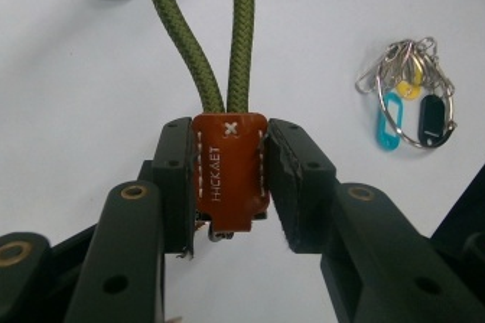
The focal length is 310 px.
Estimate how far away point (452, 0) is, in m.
0.292
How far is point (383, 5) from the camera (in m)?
0.273
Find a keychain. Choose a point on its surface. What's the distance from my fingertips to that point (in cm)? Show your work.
Where the fingertips would meet: pixel (224, 136), depth ≈ 10.8 cm
Keychain: pixel (404, 77), depth ≈ 25.5 cm
Forward = object depth - fingertip depth = 25.5 - 10.8 = 14.7 cm
Right of the fingertips ≈ 15.4 cm
Down from the fingertips ≈ -5.5 cm
Straight-line distance = √(forward² + right² + down²) = √(14.7² + 15.4² + (-5.5)²) = 22.0 cm
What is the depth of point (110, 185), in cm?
19.9
